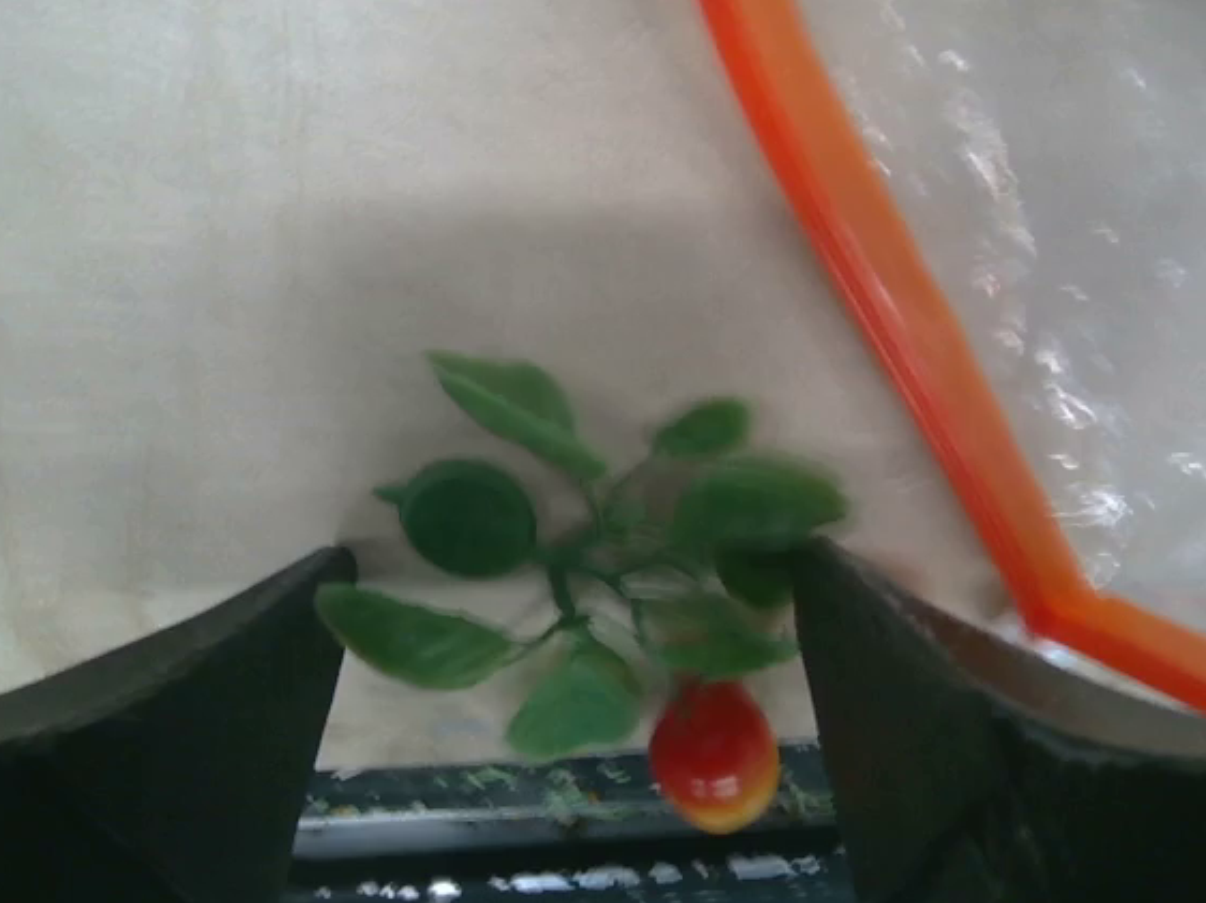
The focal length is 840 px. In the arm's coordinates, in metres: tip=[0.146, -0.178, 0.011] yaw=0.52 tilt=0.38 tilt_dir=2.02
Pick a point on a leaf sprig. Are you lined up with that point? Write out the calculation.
Leaf sprig: at (606, 539)
Where the gripper would land: (569, 557)
Gap right in the image ≈ 0.006 m
Gap up in the image ≈ 0.003 m
Image right, in the arm's axes = (cos(yaw), sin(yaw)) = (cos(0.52), sin(0.52)) = (0.868, 0.497)
Image up, in the arm's axes = (-sin(yaw), cos(yaw)) = (-0.497, 0.868)
Move = gap right × image right + gap up × image up = 0.006 × (0.868, 0.497) + 0.003 × (-0.497, 0.868) = (0.004, 0.006) m
Goal = tip + move = (0.146, -0.178) + (0.004, 0.006) = (0.150, -0.172) m
Length of the move = √(0.004² + 0.006²) = 0.007 m
Lined up (within 0.02 m)? 0.007 < 0.02, so yes
